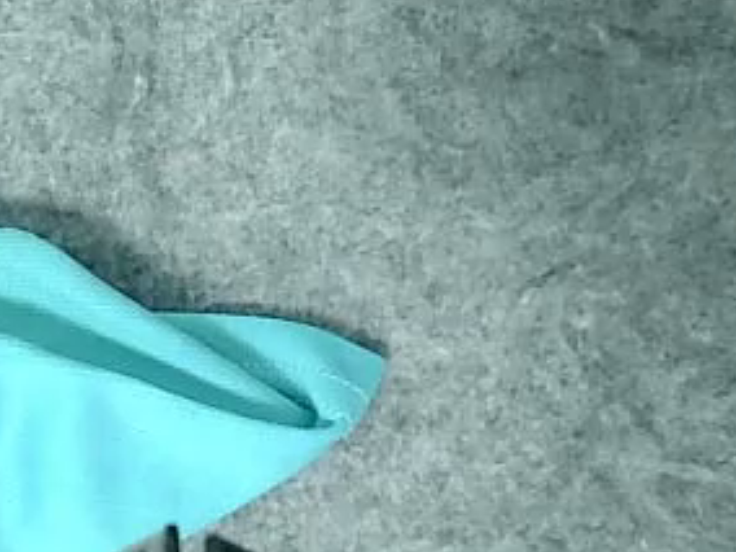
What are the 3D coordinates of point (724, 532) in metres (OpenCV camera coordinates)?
(0.071, 0.052, 0.238)

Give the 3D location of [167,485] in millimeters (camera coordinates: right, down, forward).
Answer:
(-40, 42, 228)

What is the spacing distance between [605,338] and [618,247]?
1.8 cm

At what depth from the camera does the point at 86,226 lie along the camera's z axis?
0.24 metres

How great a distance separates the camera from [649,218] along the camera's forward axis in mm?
239

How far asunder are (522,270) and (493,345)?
1.6 centimetres

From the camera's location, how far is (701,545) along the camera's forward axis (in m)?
0.24

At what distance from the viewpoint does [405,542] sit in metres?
0.24

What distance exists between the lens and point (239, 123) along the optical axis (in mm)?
242

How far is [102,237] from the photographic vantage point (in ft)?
0.80

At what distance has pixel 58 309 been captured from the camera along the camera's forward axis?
226 mm

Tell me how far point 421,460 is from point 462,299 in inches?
1.34

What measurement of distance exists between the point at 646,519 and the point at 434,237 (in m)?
0.07

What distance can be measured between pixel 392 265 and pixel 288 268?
0.070ft

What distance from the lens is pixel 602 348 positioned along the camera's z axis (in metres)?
0.24

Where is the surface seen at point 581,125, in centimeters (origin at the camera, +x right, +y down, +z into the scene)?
(4.2, -2.9, 23.9)

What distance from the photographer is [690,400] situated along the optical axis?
239 mm

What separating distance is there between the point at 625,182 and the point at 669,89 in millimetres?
19
